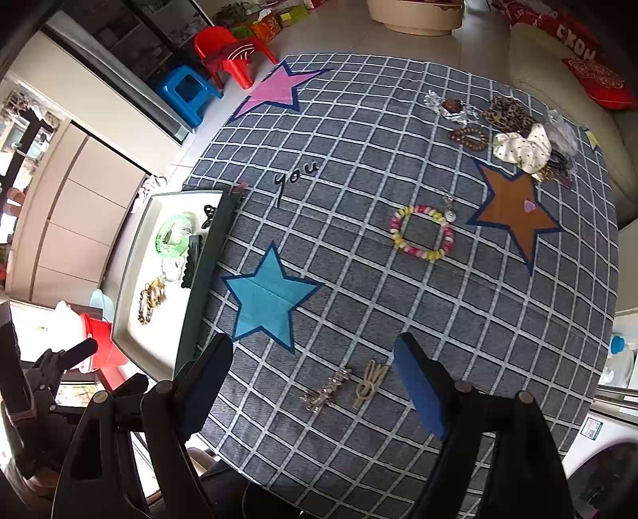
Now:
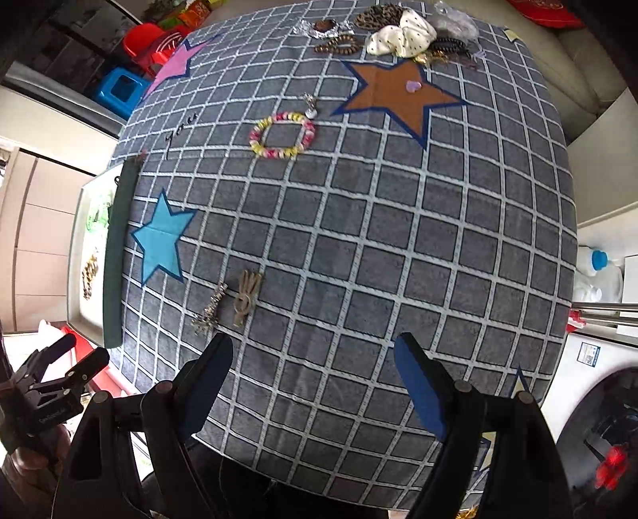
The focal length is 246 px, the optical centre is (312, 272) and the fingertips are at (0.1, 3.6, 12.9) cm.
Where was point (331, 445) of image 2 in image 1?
[404, 501]
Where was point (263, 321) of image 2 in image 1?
[381, 407]
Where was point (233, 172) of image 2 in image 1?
[369, 256]
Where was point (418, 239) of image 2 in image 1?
[512, 353]
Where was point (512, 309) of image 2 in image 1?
[555, 405]
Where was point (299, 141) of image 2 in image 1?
[438, 244]
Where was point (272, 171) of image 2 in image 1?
[413, 269]
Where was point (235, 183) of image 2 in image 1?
[371, 270]
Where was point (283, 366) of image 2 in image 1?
[388, 442]
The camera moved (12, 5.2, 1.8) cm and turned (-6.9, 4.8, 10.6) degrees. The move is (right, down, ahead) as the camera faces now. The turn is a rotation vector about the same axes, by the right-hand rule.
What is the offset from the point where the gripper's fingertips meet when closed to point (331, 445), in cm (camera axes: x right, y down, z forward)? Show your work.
In image 1: (404, 501)
Lens distortion: too large to triangulate
Estimated depth ~ 20.0 cm
Right of the camera ~ 1.9 cm
Down from the camera ~ 17.2 cm
Offset = (right, down, depth) - fingertips = (1.9, 17.2, 20.0) - (0.1, 3.6, 12.9) = (1.8, 13.6, 7.1) cm
Would closing now pinch that exact spot? no
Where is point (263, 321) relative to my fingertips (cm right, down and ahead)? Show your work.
In image 1: (381, 407)
Lens distortion: too large to triangulate
Estimated depth ~ 22.4 cm
Right of the camera ~ -4.6 cm
Down from the camera ~ 4.6 cm
Offset = (right, down, depth) - fingertips = (-4.6, 4.6, 22.4) - (0.1, 3.6, 12.9) = (-4.7, 1.0, 9.5) cm
Would closing now pinch that exact spot? no
